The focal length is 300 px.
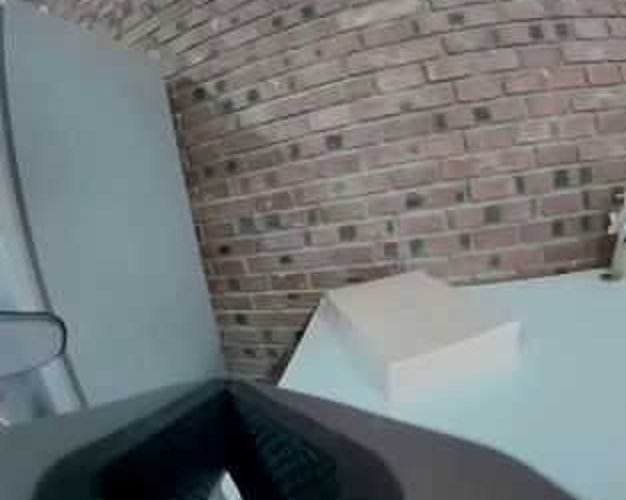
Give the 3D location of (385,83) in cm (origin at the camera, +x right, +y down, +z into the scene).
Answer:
(18.7, -39.2, 68.1)

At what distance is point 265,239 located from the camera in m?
0.836

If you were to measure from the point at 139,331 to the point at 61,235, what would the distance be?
0.260 m

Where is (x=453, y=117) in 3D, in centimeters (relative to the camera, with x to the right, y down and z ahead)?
(33.9, -30.2, 67.7)

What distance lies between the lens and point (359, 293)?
675mm

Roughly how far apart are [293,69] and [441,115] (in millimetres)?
377

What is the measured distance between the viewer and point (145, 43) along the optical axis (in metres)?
0.738

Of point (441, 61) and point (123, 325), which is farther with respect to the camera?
point (441, 61)

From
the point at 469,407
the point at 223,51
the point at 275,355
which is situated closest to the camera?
the point at 469,407

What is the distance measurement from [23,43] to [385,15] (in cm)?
77.6

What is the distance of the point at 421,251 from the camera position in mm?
768

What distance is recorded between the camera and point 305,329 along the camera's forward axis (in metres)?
0.883

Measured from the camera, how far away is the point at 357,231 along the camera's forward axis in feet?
2.577

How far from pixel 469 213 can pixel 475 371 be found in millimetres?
398

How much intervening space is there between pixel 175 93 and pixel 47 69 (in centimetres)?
46.0

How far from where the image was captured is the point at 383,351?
45.2 centimetres

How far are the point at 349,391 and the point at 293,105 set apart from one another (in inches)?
25.75

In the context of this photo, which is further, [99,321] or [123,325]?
[123,325]

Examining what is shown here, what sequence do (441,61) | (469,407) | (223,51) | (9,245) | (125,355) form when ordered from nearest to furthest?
1. (9,245)
2. (469,407)
3. (125,355)
4. (441,61)
5. (223,51)

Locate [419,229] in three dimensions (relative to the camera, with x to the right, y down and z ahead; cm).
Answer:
(26.2, -5.0, 75.7)

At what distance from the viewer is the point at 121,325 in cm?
49.1

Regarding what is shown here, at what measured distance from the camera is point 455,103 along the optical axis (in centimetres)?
66.8

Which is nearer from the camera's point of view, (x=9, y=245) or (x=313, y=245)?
(x=9, y=245)
